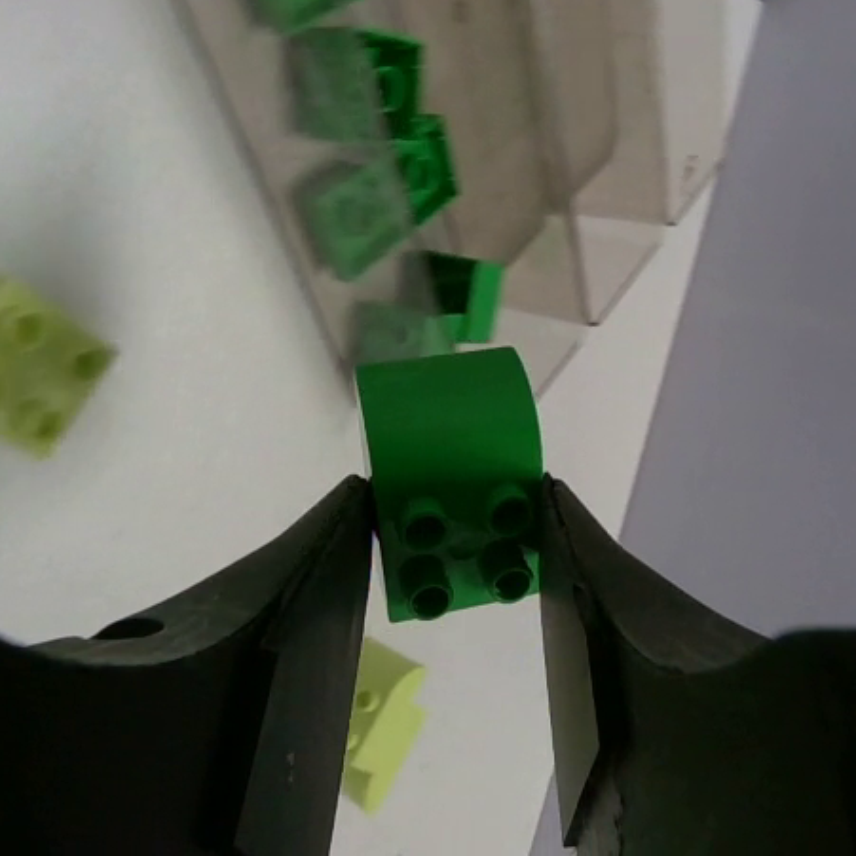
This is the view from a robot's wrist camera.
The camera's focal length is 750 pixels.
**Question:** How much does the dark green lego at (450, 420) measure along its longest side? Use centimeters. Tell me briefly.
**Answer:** 4.9 cm.

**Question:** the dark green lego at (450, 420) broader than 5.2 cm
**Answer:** Nope.

